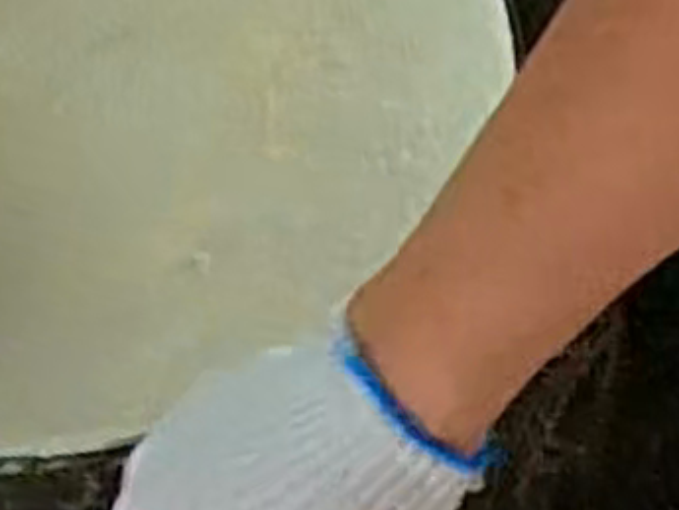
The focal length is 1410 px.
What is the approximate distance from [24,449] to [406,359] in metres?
0.219

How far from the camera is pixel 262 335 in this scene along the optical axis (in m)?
0.582

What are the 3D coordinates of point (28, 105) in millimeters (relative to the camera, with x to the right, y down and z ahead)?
(-146, -71, 673)

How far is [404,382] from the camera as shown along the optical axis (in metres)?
0.410

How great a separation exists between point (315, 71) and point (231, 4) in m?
0.069

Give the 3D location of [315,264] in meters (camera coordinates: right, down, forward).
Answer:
(-0.010, 0.004, 0.591)

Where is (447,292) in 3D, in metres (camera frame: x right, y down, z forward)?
(0.032, 0.011, 0.413)

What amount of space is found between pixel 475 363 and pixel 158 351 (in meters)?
0.207

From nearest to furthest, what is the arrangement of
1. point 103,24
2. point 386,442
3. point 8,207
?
point 386,442, point 8,207, point 103,24

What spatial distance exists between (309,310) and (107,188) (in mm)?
116

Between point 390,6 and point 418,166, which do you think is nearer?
point 418,166

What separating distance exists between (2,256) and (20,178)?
0.042 metres

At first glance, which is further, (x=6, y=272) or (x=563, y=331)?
(x=6, y=272)

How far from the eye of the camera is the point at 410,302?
414 mm

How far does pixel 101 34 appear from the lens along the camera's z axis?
2.288 feet

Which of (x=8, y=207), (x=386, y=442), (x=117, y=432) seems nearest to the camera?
(x=386, y=442)

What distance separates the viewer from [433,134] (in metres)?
0.624

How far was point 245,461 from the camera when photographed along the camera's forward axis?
0.419 meters

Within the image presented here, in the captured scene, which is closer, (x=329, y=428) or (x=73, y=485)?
(x=329, y=428)

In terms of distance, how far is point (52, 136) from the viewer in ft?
2.158

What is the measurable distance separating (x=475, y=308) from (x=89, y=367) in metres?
0.228

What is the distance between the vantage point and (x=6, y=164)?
2.128ft

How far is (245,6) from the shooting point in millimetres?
695
